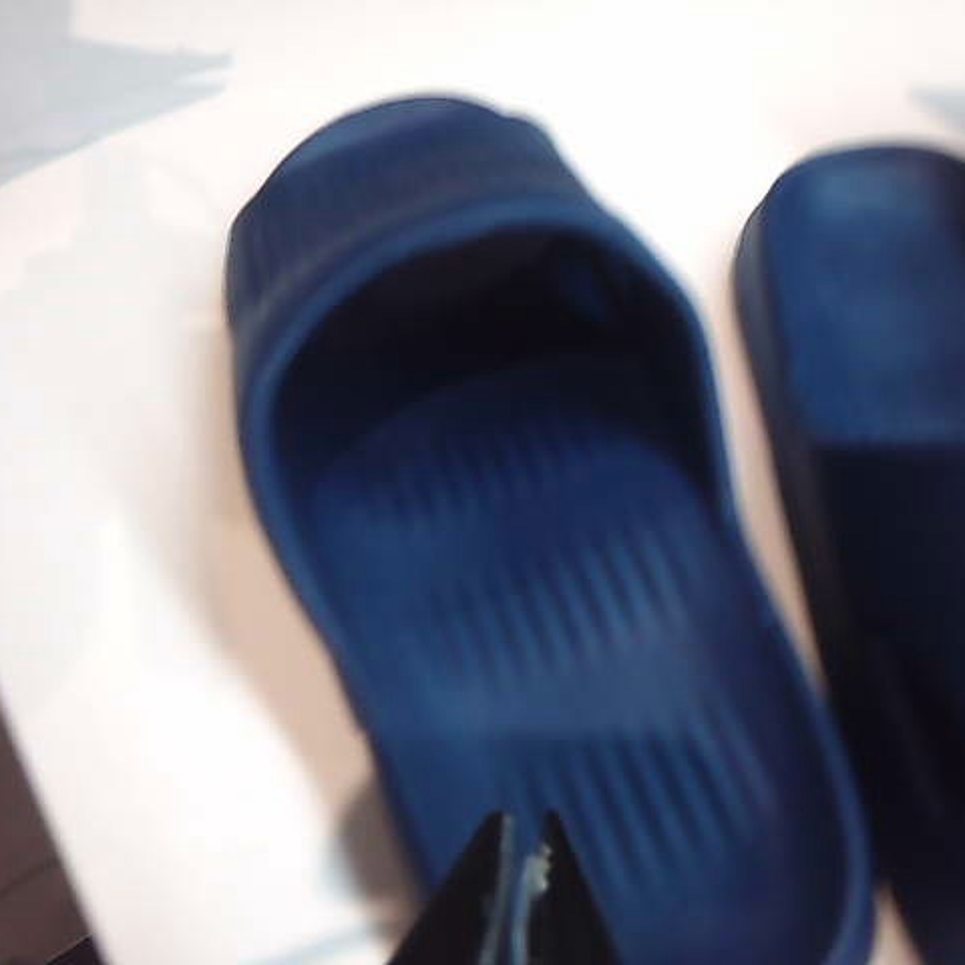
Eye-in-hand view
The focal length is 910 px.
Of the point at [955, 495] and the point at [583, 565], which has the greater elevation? the point at [955, 495]
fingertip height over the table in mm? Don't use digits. one hundred two millimetres
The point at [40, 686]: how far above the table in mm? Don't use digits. zero millimetres
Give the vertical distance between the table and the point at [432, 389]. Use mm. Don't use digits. sixteen millimetres
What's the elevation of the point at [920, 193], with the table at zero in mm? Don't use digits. twenty-eight millimetres
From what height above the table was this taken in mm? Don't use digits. two hundred three millimetres
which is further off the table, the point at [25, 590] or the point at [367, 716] the point at [367, 716]
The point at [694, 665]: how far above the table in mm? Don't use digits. twenty-three millimetres
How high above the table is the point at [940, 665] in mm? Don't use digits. forty-four millimetres
